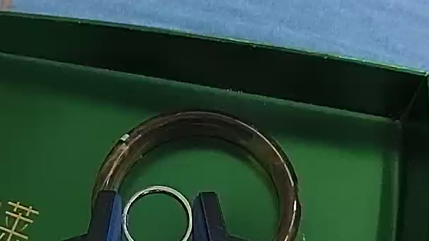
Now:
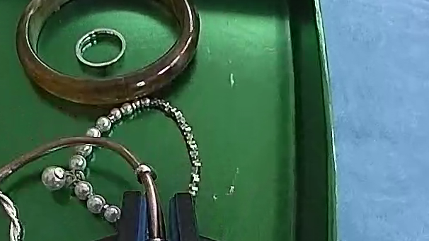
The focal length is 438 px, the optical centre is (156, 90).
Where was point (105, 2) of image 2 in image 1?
[192, 158]
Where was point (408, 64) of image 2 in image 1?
out of view
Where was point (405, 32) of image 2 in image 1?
out of view
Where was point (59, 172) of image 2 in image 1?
out of view
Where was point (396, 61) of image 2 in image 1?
out of view
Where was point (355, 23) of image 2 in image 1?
out of view
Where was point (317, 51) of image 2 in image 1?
out of view
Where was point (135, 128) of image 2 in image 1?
out of view
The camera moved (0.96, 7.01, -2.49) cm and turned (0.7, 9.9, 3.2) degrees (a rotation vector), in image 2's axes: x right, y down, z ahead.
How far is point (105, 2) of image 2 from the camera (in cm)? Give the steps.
In image 1: (192, 158)
Lens distortion: small
With the camera's turn undone = (192, 158) rotated by (-0.7, -9.9, -3.2) degrees = (120, 164)
Disparity in y = 164 - 2 = 162 px
Pixels from centre = 164 - 90 = 74 px
Depth = (focal length · move down - pixels from centre · move ahead) / disparity = (438 · 7.01 - 74 · (-2.49)) / 162 = (3070.38 - (-184.26)) / 162 = 3254.64 / 162 = 20.1 cm
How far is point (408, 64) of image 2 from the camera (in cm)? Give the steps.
In image 1: out of view, so can't triangulate
Depth ≈ 17.9 cm
